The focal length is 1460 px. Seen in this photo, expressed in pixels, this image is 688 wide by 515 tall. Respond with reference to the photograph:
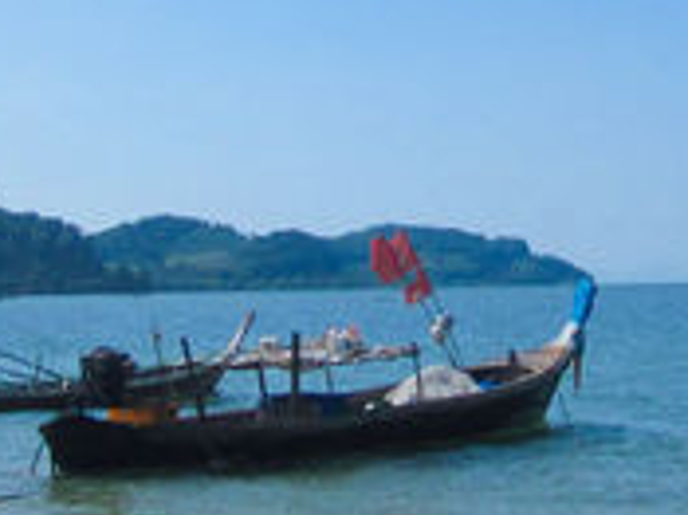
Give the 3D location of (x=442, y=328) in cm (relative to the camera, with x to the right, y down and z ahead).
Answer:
(174, 124, 2542)

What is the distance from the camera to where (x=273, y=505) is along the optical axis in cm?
1810

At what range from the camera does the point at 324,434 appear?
21878mm

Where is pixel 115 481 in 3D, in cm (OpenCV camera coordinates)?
(-317, 314, 2053)

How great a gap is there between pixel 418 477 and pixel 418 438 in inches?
102

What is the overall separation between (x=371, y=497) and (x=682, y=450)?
24.9ft

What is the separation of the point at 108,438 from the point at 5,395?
495 inches

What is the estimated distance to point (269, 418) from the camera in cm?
2162

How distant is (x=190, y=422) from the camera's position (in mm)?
20983

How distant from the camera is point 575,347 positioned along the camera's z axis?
28.0 meters

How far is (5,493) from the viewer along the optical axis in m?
19.9

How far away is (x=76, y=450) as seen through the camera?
20.7 meters

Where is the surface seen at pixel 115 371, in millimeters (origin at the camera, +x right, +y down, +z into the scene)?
(-3270, 1652, 21208)

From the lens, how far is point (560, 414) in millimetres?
31108

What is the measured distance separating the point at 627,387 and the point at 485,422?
15.7m

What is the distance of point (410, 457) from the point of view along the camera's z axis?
22677 millimetres
